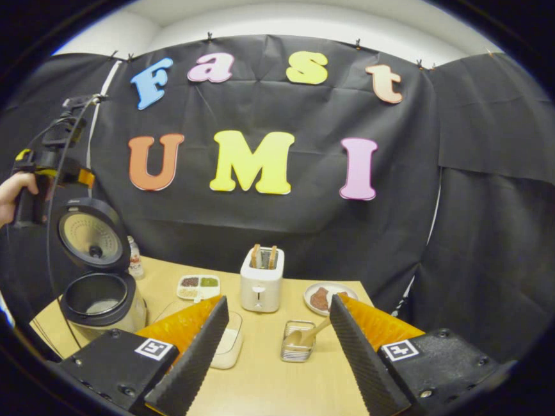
Could you estimate how far point (x=169, y=120) is from the camera?
=> 809 millimeters
Determine whether point (x=138, y=95) is located at a distance greater than 400 millimeters from the camera. Yes or no?
=> yes
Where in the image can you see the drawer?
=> This photo doesn't show any drawer.
